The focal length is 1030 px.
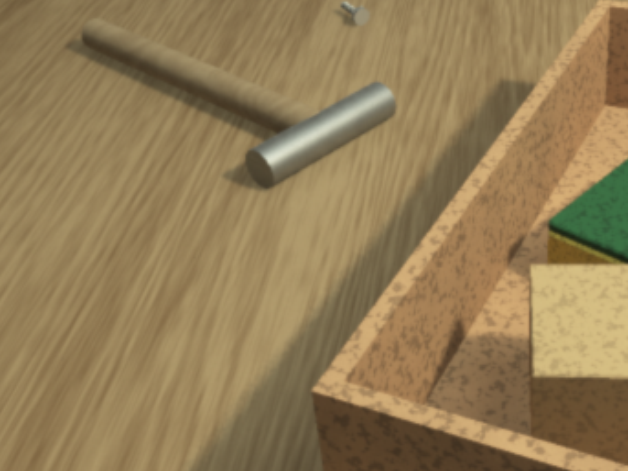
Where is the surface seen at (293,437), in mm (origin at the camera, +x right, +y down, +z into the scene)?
(-9, 90, 471)

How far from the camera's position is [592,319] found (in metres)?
0.422

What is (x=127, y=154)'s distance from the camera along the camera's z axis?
696 mm

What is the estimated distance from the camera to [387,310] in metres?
0.418

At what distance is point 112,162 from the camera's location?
0.690 metres

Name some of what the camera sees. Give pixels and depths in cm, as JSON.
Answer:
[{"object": "hammer", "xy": [251, 103], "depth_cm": 69.3}]

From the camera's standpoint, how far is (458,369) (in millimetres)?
489

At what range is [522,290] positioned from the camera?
1.739ft

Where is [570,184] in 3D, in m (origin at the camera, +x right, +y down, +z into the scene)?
(0.153, -0.030, 0.604)

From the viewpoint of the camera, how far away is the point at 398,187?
0.627 m

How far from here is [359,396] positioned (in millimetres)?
380
